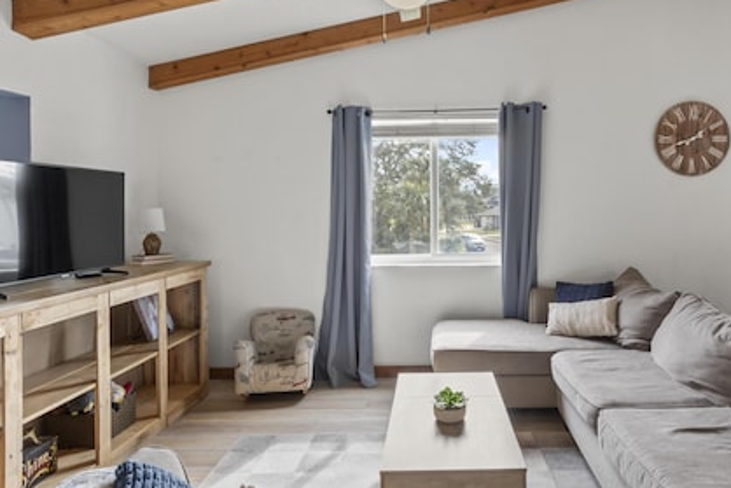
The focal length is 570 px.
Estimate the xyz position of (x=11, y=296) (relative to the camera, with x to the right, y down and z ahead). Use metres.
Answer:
(-1.54, 0.22, 2.73)

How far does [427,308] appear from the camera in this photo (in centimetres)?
455

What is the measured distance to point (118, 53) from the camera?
4.19 metres

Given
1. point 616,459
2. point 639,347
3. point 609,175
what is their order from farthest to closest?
point 609,175 > point 639,347 > point 616,459

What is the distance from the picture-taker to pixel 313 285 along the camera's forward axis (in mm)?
4655

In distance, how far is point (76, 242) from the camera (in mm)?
3284

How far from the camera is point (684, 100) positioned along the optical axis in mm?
4121

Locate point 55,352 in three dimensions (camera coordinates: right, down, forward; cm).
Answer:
(-169, 58, 344)

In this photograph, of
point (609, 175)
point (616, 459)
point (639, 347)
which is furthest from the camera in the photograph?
point (609, 175)

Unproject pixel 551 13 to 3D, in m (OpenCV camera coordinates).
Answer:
(1.48, -1.84, 4.22)

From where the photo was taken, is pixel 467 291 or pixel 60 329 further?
pixel 467 291

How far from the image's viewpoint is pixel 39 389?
9.68ft

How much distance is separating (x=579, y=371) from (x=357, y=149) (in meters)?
2.31

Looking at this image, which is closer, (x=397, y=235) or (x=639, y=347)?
(x=639, y=347)

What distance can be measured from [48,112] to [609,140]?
3.84 meters

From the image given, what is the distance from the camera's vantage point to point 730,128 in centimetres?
408

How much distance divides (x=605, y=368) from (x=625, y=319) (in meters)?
0.68

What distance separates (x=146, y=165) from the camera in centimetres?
461

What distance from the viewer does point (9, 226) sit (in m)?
2.79

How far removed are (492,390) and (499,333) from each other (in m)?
1.01

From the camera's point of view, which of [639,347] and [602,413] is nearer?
[602,413]

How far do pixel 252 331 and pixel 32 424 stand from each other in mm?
1596

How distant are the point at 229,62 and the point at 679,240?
12.4 feet
